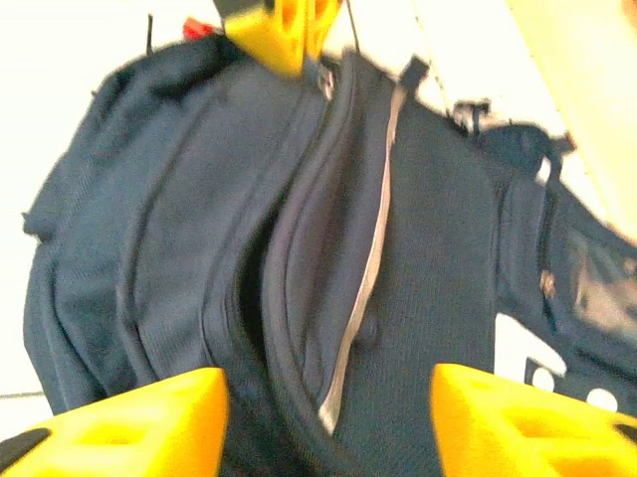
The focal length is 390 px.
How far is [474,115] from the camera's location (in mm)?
428

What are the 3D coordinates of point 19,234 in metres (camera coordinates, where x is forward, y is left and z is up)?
(0.215, 0.165, 0.005)

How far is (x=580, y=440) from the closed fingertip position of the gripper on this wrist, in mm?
51

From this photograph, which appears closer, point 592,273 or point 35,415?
point 35,415

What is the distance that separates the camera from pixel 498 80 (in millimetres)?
485

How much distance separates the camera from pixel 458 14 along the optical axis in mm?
517

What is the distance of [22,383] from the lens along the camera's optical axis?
18.9 centimetres

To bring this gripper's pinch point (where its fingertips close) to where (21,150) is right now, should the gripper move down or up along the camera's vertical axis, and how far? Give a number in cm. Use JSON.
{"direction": "up", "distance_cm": 9.0}

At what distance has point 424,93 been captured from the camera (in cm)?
41.3

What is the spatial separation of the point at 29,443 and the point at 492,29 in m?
0.64

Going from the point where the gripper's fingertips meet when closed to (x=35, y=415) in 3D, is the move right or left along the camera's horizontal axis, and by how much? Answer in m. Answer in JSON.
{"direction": "left", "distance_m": 0.137}

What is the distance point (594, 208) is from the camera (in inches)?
17.79

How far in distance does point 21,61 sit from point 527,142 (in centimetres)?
43.7

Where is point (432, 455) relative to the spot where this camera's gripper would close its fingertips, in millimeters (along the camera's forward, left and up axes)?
(81, -49, -61)

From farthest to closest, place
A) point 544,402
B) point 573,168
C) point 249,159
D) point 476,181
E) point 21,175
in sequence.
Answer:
point 573,168 > point 476,181 > point 21,175 > point 249,159 > point 544,402

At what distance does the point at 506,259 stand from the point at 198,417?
0.23 m

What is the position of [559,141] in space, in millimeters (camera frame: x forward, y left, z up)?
(482, -299, 125)

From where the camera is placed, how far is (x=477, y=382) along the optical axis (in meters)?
0.08

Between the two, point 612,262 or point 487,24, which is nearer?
point 612,262

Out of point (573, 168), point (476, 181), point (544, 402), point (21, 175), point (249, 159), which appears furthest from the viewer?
point (573, 168)

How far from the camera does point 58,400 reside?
0.14 metres

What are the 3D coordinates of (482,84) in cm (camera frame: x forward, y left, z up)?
(46.6, -19.6, 18.9)

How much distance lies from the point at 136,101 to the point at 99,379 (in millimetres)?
124

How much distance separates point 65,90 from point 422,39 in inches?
14.86

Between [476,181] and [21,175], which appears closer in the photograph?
[21,175]

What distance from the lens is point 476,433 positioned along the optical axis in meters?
0.07

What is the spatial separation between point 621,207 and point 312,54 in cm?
46.2
